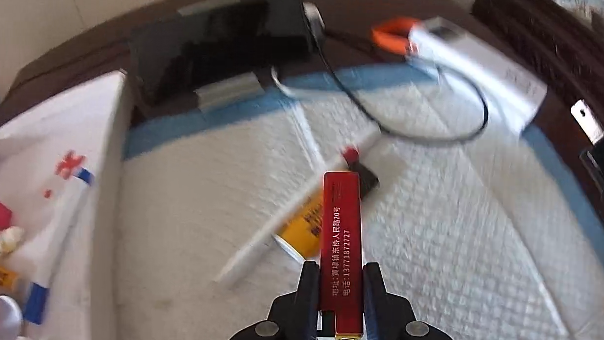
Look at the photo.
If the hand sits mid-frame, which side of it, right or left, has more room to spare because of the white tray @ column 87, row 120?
Right
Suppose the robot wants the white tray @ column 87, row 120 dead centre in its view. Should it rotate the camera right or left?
Left
